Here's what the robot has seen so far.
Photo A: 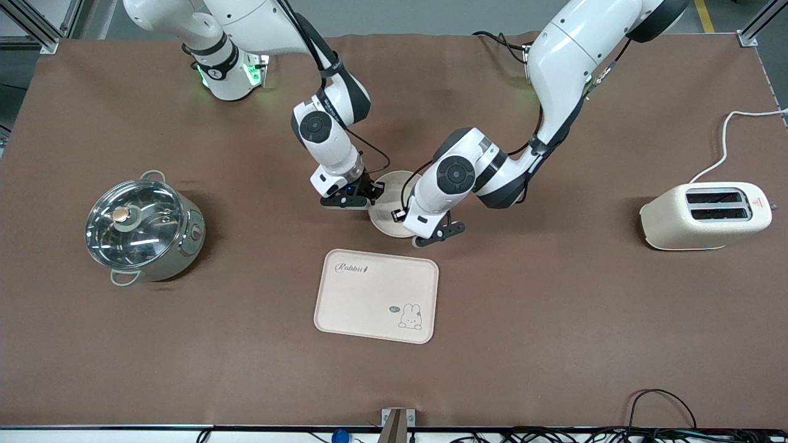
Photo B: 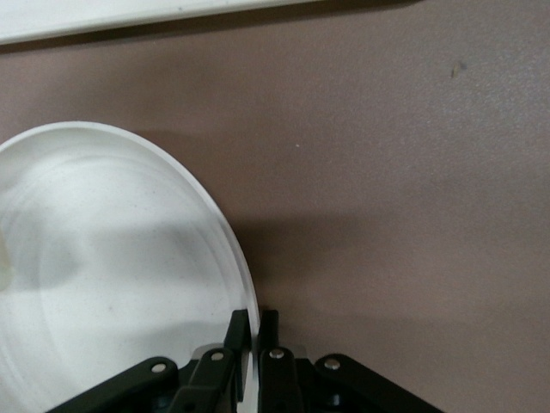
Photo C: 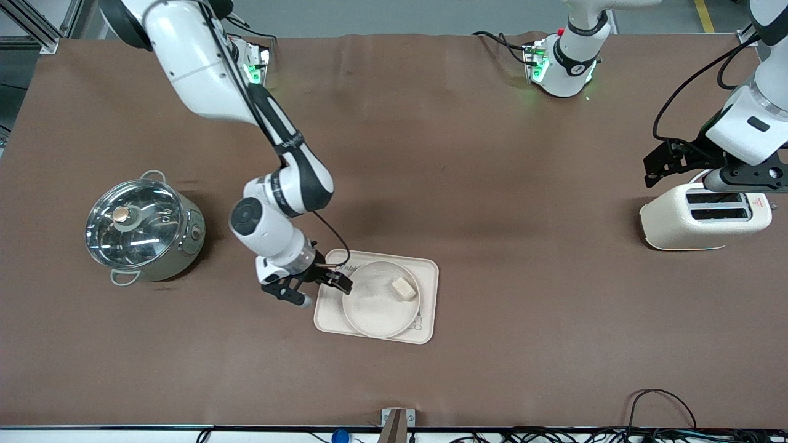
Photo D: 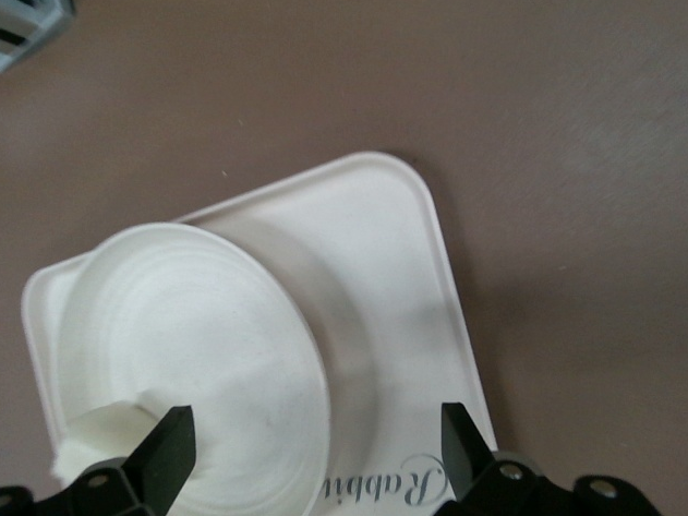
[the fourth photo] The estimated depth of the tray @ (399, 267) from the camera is 21.7 cm.
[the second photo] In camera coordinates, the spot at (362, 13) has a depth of 14.3 cm.
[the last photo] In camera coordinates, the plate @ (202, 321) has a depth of 26.3 cm.
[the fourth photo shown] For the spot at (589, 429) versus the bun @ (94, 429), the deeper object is the bun @ (94, 429).
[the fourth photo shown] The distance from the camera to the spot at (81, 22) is 28.8 cm.
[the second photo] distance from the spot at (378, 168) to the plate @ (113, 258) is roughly 14.9 cm
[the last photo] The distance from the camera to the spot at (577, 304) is 19.0 cm.
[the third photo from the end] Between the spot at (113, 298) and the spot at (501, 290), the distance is 19.6 cm.
